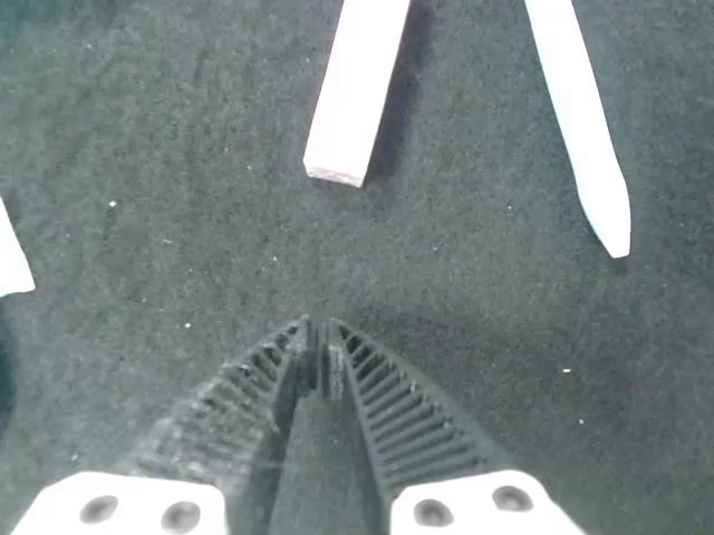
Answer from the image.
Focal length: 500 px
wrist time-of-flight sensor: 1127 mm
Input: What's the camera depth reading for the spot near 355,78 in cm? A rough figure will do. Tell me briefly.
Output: 15 cm from the camera.
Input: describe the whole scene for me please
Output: a gripper with two dark ridged fingers reaches in from the bottom over a dark, speckled surface. a white block-like bar and a slim white piece with a tapered end come in from the top, and part of another white item shows at the left edge. there are small light specks scattered around.
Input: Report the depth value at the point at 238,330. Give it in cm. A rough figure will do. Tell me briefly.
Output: 15 cm from the camera.
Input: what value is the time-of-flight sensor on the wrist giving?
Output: the wrist time-of-flight sensor reads 1127 mm.
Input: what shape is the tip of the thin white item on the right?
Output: it narrows to a blunt, tapered point.
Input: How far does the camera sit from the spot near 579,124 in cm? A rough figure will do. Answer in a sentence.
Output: The spot near 579,124 sits about 16 cm away.
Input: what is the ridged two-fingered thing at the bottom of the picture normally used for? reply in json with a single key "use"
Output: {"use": "gripping and picking up objects"}
